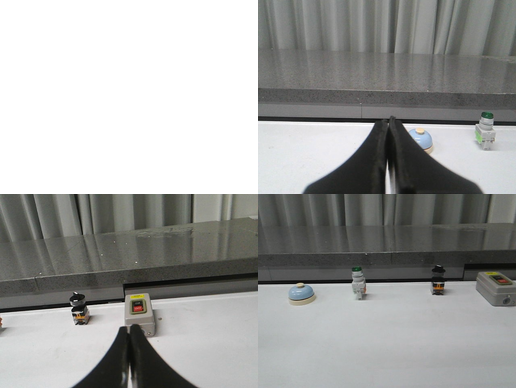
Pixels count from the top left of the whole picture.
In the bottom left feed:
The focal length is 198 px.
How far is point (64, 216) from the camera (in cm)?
105.4
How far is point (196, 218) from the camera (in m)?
1.056
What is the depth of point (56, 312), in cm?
52.8
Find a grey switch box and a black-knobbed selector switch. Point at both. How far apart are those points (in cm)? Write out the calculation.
Grey switch box: pixel (139, 315), depth ~ 38.6 cm
Black-knobbed selector switch: pixel (79, 309), depth ~ 44.5 cm
Difference across the image ~ 13.2 cm
Depth difference = 44.5 - 38.6 = 5.9 cm
Total distance = sqrt(difference across the image**2 + depth difference**2) = sqrt(13.2**2 + 5.9**2) = 14.5 cm
